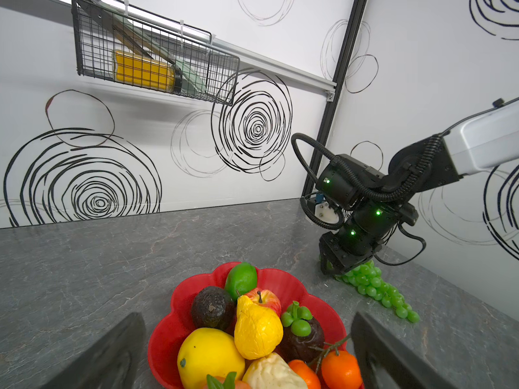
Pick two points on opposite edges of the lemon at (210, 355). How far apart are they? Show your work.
Real size: about 6.1 cm
Edge pixels: (177, 363), (236, 349)
Size in pixels = sqrt((236 - 177)^2 + (363 - 349)^2) = 61 px
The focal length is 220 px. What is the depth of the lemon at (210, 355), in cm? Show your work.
Distance from the camera = focal length * real size / size in pixels = 220 * 6.1 / 61 = 22.0 cm
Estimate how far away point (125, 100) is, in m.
0.522
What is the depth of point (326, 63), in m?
0.789
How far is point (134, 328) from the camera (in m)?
0.086
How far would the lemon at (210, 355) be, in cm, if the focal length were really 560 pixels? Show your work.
Distance from the camera = focal length * real size / size in pixels = 560 * 6.1 / 61 = 56.0 cm
